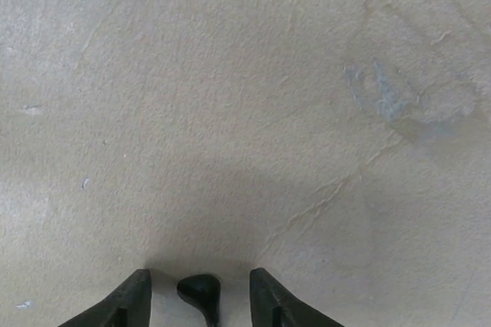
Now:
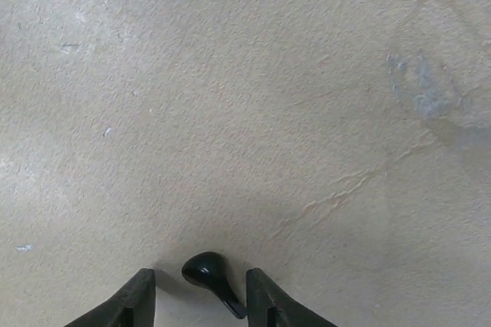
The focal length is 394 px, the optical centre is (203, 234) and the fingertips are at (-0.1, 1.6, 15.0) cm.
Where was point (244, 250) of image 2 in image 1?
[237, 270]
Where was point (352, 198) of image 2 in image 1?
[332, 205]
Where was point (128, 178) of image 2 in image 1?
[114, 223]
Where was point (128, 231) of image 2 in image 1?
[123, 272]
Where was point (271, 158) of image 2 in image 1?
[250, 180]
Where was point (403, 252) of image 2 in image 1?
[388, 245]
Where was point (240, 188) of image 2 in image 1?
[224, 214]
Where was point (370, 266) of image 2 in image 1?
[359, 263]
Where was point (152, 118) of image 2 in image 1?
[127, 162]
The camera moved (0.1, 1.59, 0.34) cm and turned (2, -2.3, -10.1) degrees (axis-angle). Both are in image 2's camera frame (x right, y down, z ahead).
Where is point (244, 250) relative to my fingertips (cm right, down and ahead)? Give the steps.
Same point in image 1: (237, 270)
Lens distortion: small
Corrected for the turn = (237, 270) rotated by (-2, 2.3, 10.1) degrees = (245, 291)
Disparity in y = 291 - 250 = 41 px
Pixels from centre = 291 - 234 = 57 px
Depth = (focal length * move down - pixels from centre * move ahead) / disparity = (394 * 1.59 - 57 * 0.34) / 41 = (626.46 - 19.38) / 41 = 607.08 / 41 = 14.8 cm
Right of the camera = (x - centre x) * depth / focal length = (244 - 203) * 14.8 / 394 = 1.5 cm
Down from the camera = (y - centre y) * depth / focal length = (250 - 234) * 14.8 / 394 = 0.6 cm
Offset = (right, down, depth) - fingertips = (1.5, 0.6, 14.8) - (-0.1, 1.6, 15.0) = (1.6, -1.0, -0.2) cm
Between the fingers? maybe
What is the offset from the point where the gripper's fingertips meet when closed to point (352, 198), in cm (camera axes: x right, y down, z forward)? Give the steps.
Same point in image 1: (332, 205)
Lens distortion: small
Corrected for the turn = (332, 205) rotated by (-2, 2.3, 10.1) degrees = (351, 243)
Disparity in y = 243 - 198 = 45 px
Pixels from centre = 243 - 234 = 9 px
Depth = (focal length * move down - pixels from centre * move ahead) / disparity = (394 * 1.59 - 9 * 0.34) / 45 = (626.46 - 3.06) / 45 = 623.4 / 45 = 13.9 cm
Right of the camera = (x - centre x) * depth / focal length = (352 - 203) * 13.9 / 394 = 5.3 cm
Down from the camera = (y - centre y) * depth / focal length = (198 - 234) * 13.9 / 394 = -1.3 cm
Offset = (right, down, depth) - fingertips = (5.3, -1.3, 13.9) - (-0.1, 1.6, 15.0) = (5.4, -2.9, -1.1) cm
Between the fingers? no
